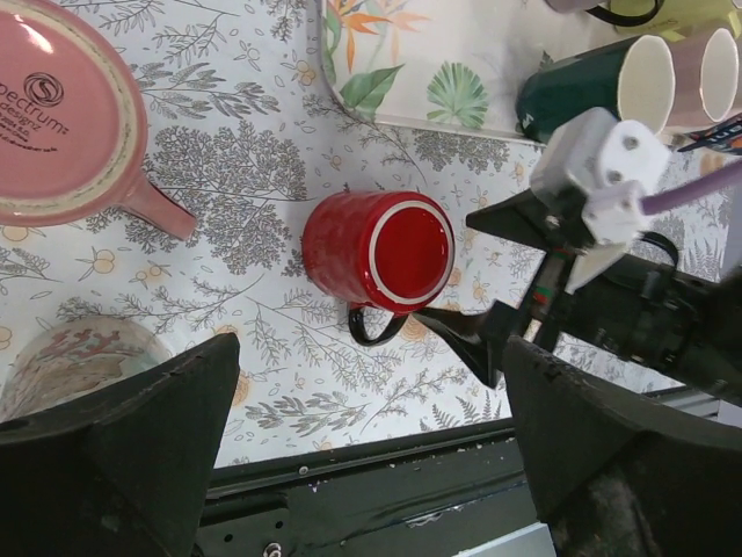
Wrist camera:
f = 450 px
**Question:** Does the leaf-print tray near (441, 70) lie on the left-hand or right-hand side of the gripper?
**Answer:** Confirmed: right.

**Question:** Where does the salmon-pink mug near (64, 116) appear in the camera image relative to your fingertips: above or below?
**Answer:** In the camera image, the salmon-pink mug near (64, 116) is above the fingertips.

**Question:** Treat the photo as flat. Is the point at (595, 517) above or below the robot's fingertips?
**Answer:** The point at (595, 517) appears below the robot's fingertips in the photo.

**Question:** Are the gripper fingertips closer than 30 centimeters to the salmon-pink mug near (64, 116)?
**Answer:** yes

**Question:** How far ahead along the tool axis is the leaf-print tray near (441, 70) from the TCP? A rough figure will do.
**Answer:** Around 31 centimeters to go.

